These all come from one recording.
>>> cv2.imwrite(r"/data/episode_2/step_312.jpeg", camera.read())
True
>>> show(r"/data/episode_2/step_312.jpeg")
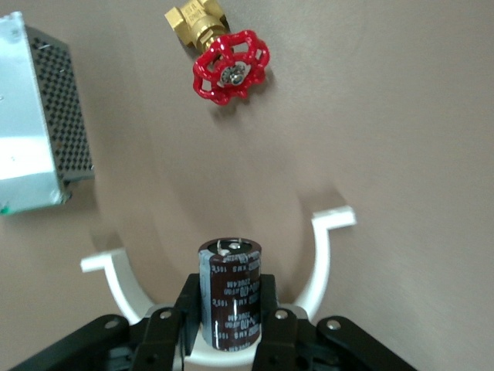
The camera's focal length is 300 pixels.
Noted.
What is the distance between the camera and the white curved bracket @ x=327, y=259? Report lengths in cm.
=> 18.8 centimetres
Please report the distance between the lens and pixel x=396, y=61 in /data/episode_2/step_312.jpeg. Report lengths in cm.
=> 19.3 centimetres
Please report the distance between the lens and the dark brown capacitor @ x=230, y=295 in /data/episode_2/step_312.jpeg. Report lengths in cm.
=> 13.4 centimetres
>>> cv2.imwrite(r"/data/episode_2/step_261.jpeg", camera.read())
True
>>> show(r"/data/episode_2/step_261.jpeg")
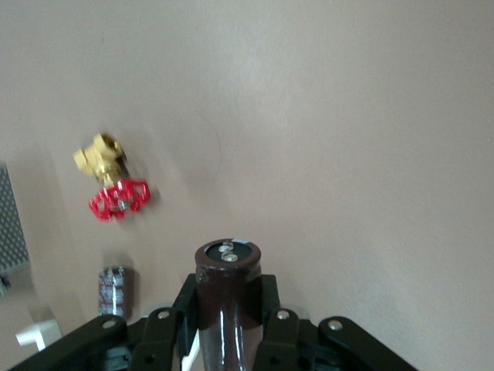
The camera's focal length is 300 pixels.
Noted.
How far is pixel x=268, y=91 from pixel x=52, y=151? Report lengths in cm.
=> 21.8 centimetres
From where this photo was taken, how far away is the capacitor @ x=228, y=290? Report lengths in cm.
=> 12.9 centimetres
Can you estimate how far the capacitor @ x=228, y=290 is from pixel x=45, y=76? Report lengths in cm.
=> 28.9 centimetres
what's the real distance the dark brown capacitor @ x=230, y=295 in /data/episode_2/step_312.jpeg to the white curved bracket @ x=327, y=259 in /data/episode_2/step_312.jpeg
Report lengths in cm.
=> 7.9 centimetres
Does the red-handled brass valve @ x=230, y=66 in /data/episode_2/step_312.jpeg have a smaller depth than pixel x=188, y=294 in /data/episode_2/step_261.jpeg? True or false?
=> False
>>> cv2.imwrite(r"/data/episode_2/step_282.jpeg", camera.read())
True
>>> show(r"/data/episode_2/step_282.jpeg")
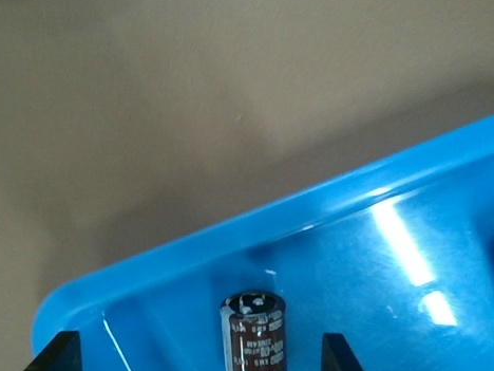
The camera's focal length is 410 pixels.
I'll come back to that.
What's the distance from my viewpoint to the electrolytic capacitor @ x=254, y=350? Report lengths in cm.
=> 17.6 centimetres
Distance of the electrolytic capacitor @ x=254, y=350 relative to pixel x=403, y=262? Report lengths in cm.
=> 8.2 centimetres
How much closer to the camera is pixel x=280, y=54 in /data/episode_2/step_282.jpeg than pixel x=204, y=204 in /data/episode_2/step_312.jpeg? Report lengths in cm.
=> 4.1 centimetres
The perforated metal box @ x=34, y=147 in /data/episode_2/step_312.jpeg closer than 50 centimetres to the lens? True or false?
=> True
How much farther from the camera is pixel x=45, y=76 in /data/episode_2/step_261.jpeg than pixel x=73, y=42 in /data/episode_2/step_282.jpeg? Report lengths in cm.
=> 10.1 centimetres
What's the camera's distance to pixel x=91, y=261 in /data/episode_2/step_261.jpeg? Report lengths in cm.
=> 29.7 centimetres
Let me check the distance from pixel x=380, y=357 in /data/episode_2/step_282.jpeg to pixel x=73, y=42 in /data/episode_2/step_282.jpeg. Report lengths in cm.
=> 21.3 centimetres
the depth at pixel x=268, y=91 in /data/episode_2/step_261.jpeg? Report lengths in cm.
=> 26.2 centimetres
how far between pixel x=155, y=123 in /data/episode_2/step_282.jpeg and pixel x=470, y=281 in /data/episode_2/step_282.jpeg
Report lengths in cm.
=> 16.8 centimetres
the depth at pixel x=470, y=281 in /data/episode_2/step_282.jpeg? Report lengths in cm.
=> 19.8 centimetres
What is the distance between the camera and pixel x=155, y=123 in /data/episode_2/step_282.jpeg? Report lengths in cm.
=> 19.1 centimetres
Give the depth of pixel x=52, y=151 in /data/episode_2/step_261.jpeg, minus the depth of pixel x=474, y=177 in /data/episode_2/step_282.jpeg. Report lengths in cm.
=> 10.4 centimetres
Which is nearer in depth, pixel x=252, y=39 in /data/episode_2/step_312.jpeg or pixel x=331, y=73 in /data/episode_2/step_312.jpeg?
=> Pixel x=252, y=39 in /data/episode_2/step_312.jpeg
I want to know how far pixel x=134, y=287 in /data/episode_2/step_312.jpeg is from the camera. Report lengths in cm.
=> 23.4 centimetres
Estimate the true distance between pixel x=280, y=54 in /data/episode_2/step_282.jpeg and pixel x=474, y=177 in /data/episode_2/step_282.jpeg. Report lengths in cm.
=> 10.3 centimetres
